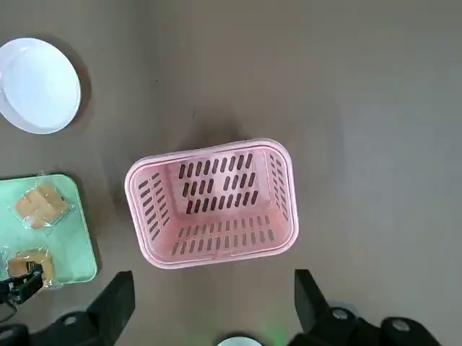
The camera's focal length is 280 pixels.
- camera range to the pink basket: 24.6 in
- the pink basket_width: 10.7 in
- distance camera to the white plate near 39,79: 22.4 in
